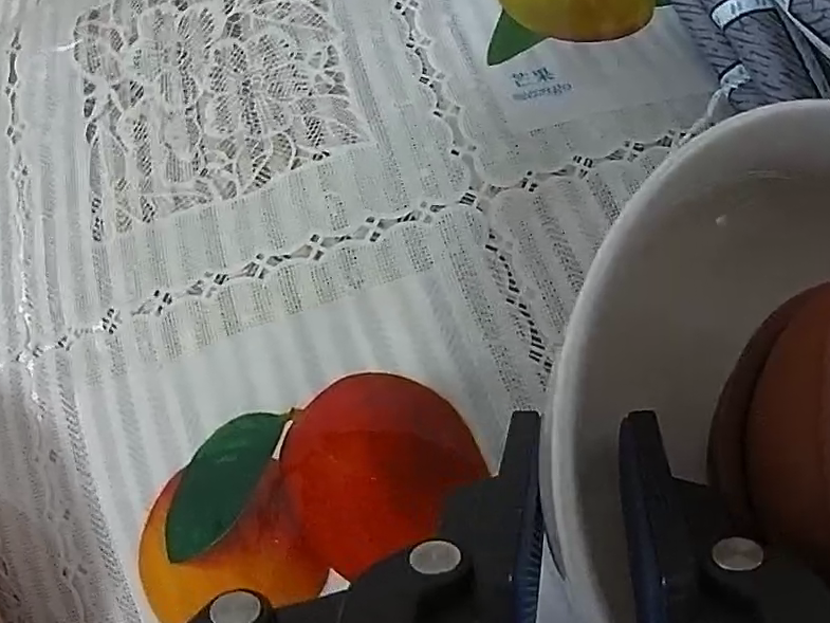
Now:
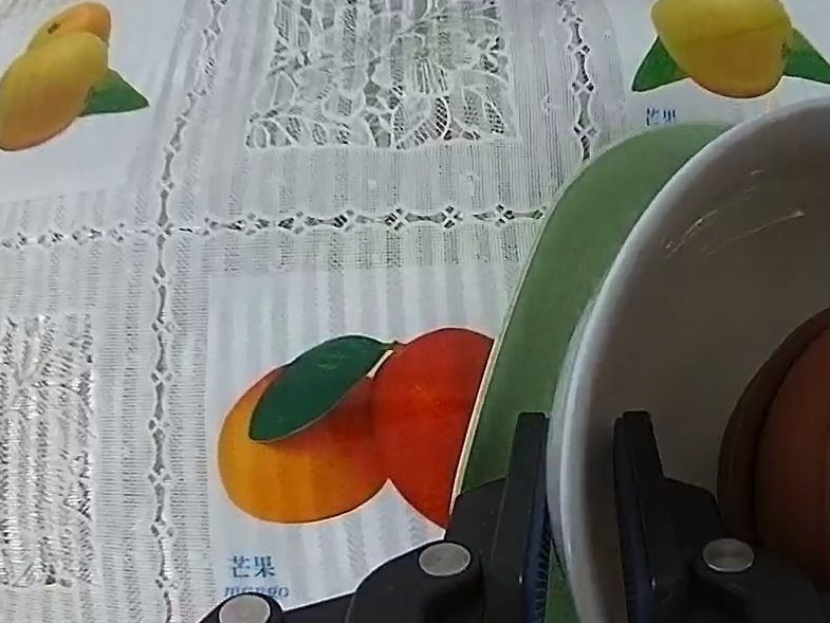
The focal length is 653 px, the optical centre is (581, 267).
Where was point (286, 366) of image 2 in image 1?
moved
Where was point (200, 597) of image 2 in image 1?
out of view
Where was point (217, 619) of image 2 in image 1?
on the gripper
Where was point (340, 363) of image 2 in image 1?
moved
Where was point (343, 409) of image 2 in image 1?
moved
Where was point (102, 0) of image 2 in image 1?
out of view
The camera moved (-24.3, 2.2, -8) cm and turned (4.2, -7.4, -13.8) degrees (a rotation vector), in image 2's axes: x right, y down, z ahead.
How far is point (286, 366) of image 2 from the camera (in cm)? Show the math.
Match in image 1: it moved, so can't triangulate
Depth: about 15.1 cm
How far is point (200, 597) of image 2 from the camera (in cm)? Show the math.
Match in image 1: out of view, so can't triangulate
Depth: about 12.4 cm
